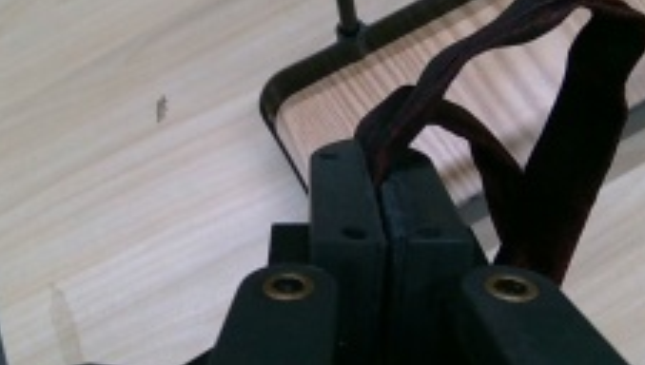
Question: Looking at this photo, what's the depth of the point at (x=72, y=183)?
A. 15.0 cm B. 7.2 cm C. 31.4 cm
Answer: C. 31.4 cm

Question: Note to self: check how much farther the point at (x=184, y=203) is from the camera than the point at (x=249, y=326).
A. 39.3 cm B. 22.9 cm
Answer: B. 22.9 cm

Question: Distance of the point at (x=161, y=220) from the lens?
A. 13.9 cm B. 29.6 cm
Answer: B. 29.6 cm

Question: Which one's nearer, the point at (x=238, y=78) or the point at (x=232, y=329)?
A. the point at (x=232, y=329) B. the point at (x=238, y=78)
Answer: A. the point at (x=232, y=329)

